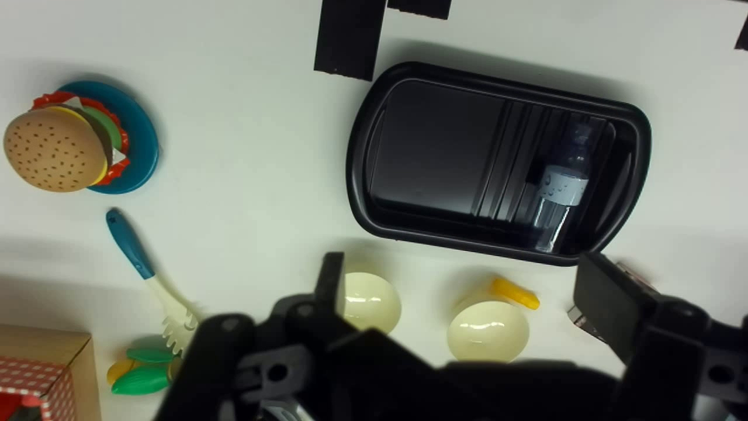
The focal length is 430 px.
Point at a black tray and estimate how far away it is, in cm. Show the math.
Pixel: (435, 145)
Opposite edges: (348, 139), (639, 197)
Span in the image = √((639 − 348)² + (197 − 139)²) = 297 px
Actual span ≈ 24.6 cm
Distance = focal length × actual span / span in the image = 430 × 24.6 / 297 = 35.6 cm
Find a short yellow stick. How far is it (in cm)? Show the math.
Pixel: (515, 293)
Opposite edges: (491, 283), (539, 301)
Span in the image = √((539 − 491)² + (301 − 283)²) = 51 px
Actual span ≈ 5.1 cm
Distance = focal length × actual span / span in the image = 430 × 5.1 / 51 = 43.0 cm
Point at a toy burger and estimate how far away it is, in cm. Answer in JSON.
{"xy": [55, 149], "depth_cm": 31.4}
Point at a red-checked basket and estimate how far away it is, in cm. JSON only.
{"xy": [87, 375], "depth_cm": 45.7}
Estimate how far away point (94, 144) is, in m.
0.325
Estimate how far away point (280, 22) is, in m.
0.340
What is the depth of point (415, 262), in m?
0.432
